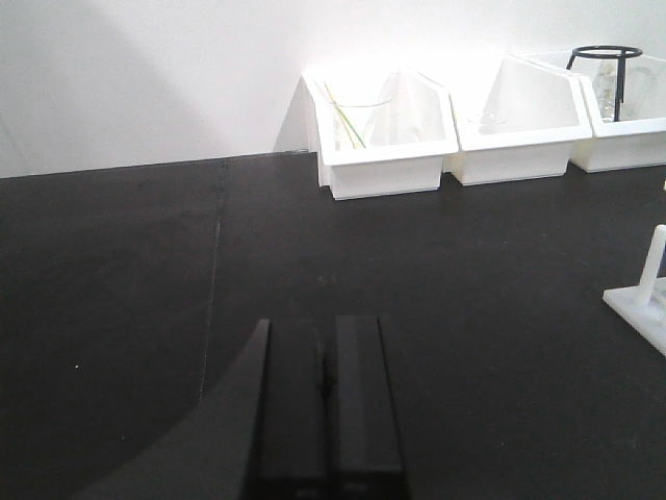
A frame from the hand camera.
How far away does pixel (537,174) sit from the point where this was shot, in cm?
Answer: About 64.0 cm
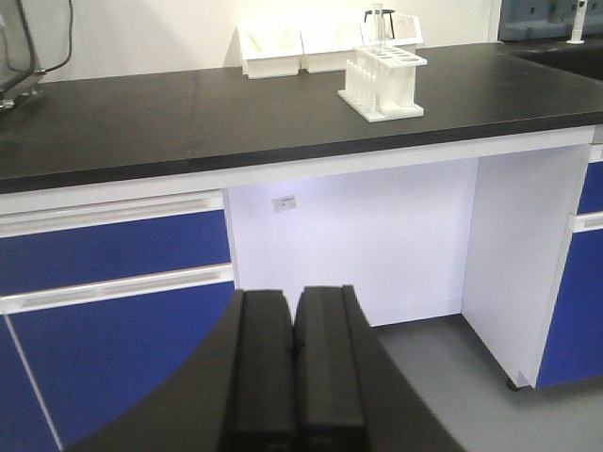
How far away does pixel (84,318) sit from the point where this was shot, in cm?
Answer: About 83.4 cm
